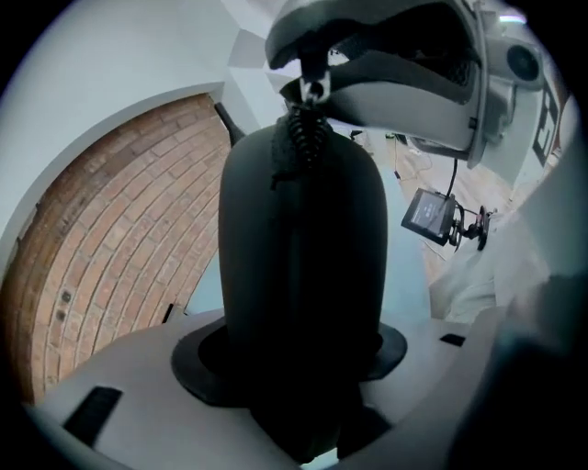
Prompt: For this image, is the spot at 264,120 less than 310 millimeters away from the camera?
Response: no

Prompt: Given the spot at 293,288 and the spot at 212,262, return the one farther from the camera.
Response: the spot at 212,262

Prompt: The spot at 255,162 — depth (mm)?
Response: 65 millimeters

